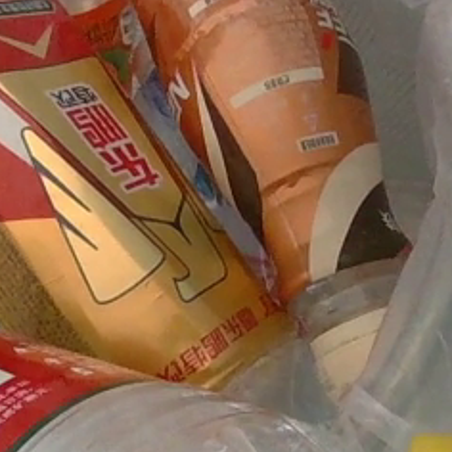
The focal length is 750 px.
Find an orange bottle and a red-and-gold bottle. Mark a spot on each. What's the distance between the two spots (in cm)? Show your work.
Orange bottle: at (244, 58), depth ≈ 20.1 cm
Red-and-gold bottle: at (35, 182), depth ≈ 18.9 cm
Difference across the image ≈ 6.3 cm
Depth difference = 20.1 - 18.9 = 1.2 cm
Straight-line distance = sqrt(difference across the image^2 + depth difference^2) = sqrt(6.3^2 + 1.2^2) = 6.4 cm
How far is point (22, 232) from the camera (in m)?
0.190
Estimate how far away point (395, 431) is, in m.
0.138
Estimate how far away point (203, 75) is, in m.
0.207
